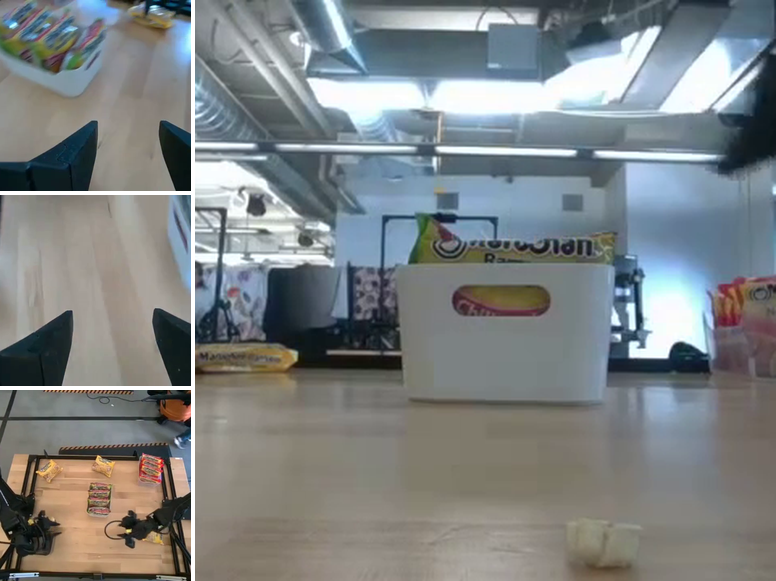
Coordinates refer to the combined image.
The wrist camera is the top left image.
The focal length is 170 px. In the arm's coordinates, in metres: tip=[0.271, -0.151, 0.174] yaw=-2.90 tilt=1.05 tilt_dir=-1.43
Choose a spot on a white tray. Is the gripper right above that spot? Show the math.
White tray: pixel (68, 85)
Spot straight below the gripper: (99, 190)
Offset right in the picture ≈ -0.067 m
Offset up in the picture ≈ 0.162 m
Picture right, in the arm's axes = (cos(yaw), sin(yaw)) = (cos(-2.90), sin(-2.90)) = (-0.971, -0.239)
Picture up, in the arm's axes = (-sin(yaw), cos(yaw)) = (0.239, -0.971)
Move = offset right × picture right + offset up × picture up = -0.067 × (-0.971, -0.239) + 0.162 × (0.239, -0.971) = (0.104, -0.141) m
Goal = tip + move = (0.271, -0.151) + (0.104, -0.141) = (0.375, -0.292) m
Length of the move = √(0.104² + (-0.141)²) = 0.175 m
Lined up (within 0.02 m)? 0.175 ≥ 0.02, so no
